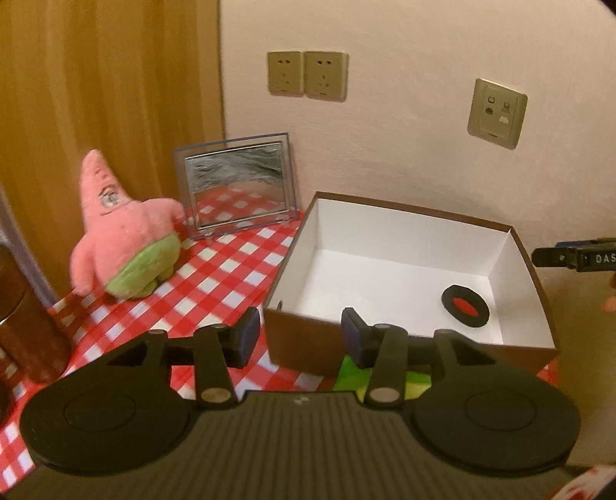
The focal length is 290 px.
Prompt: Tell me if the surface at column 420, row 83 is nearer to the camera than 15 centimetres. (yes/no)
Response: no

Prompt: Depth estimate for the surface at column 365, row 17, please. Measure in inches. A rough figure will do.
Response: approx. 14 inches

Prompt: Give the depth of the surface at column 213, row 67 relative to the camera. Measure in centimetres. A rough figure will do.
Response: approx. 53 centimetres

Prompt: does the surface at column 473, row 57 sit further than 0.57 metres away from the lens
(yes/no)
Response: no

